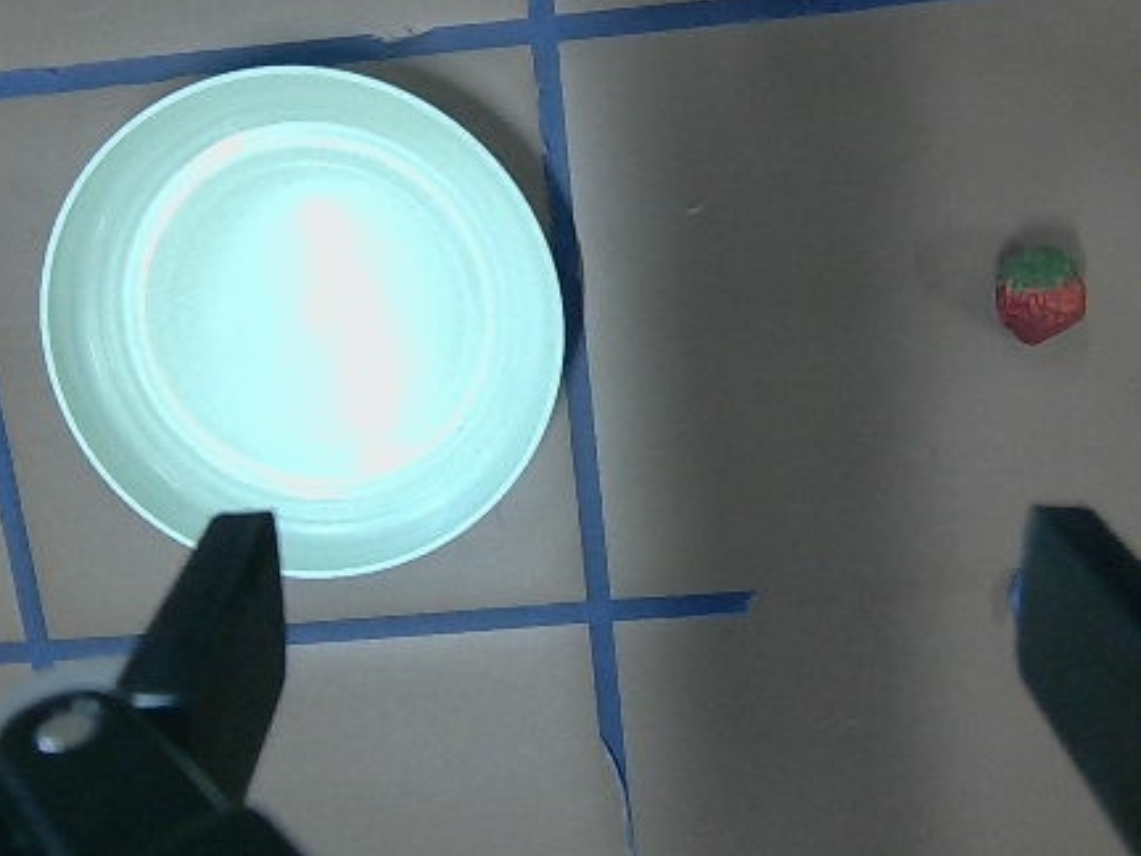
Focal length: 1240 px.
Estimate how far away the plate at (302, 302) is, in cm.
45.8
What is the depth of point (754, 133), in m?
0.458
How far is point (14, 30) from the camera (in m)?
0.461
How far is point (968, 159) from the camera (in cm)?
45.8
